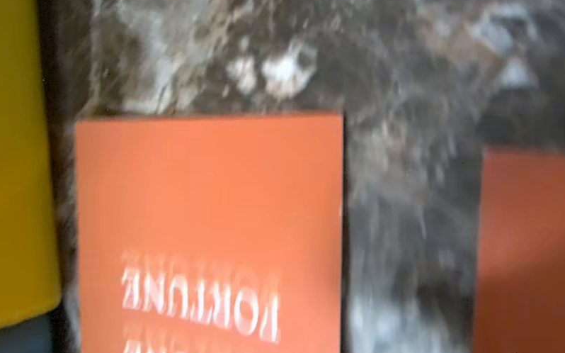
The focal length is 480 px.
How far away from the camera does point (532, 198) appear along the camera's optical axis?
9.5cm

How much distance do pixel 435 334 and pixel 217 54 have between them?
0.091 metres

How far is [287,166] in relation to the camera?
0.128 m

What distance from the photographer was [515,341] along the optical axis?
98 millimetres

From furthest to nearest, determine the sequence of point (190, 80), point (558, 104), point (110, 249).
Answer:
point (110, 249)
point (190, 80)
point (558, 104)

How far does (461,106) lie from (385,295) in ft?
0.149

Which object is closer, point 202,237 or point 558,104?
point 558,104

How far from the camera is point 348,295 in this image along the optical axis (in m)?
0.121

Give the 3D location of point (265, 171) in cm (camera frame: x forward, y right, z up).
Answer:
(13.2, -0.4, 0.1)

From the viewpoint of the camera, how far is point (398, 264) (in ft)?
0.370

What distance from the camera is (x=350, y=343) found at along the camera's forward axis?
121mm

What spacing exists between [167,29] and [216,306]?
3.16 inches

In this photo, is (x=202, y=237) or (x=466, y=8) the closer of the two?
(x=466, y=8)

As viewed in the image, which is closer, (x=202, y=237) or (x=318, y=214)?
(x=318, y=214)

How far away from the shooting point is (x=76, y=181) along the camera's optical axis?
179 millimetres

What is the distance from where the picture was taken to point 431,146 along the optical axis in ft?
0.348

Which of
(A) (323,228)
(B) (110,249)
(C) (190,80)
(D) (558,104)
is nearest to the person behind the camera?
(D) (558,104)

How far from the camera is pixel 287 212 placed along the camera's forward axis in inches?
5.07

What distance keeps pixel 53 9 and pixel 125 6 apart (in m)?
0.040

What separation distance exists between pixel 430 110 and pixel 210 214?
71mm

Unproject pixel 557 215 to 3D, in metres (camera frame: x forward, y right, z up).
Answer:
(0.092, 0.055, -0.007)

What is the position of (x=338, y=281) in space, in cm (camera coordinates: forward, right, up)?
(12.2, 1.5, -2.4)
